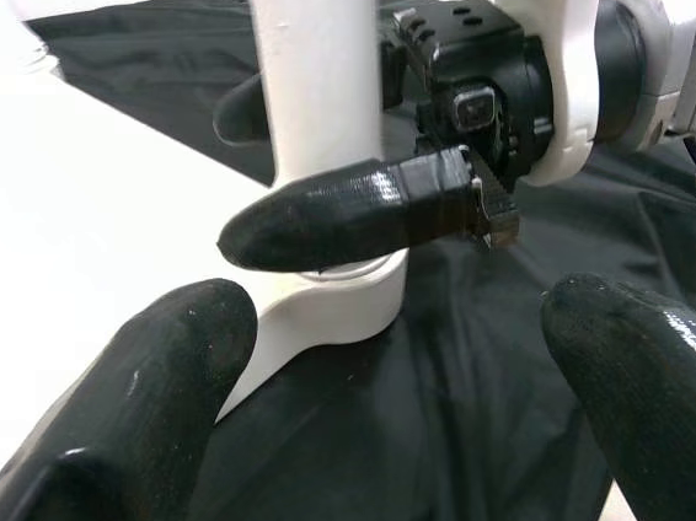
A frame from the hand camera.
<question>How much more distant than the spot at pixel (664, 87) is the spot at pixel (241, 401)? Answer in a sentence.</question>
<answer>The spot at pixel (241, 401) is farther from the camera than the spot at pixel (664, 87) by 4.0 centimeters.</answer>
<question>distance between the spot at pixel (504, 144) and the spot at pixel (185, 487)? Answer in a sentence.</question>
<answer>Taking depth into account, the spot at pixel (504, 144) and the spot at pixel (185, 487) are 12.3 centimeters apart.</answer>
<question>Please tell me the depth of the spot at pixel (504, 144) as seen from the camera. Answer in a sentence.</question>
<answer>From the lens, the spot at pixel (504, 144) is about 14.6 centimeters away.</answer>
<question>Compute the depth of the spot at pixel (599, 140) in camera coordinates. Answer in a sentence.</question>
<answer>The distance from the camera to the spot at pixel (599, 140) is 16.3 centimeters.</answer>
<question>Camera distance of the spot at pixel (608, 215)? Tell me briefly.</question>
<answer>The depth of the spot at pixel (608, 215) is 26.0 centimeters.</answer>
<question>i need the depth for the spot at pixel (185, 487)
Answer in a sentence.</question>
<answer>The distance from the camera to the spot at pixel (185, 487) is 6.9 centimeters.</answer>
